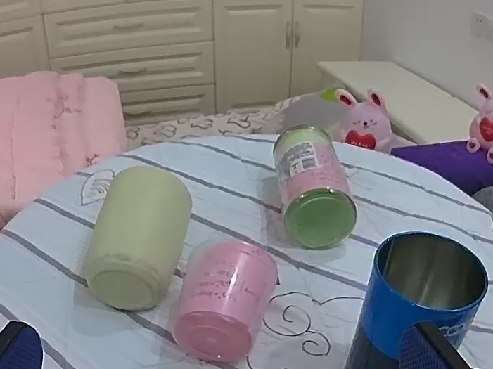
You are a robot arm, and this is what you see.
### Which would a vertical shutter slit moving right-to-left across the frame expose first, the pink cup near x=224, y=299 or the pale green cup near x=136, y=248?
The pink cup

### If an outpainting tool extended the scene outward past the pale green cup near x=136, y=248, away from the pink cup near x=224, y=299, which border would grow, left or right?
Left

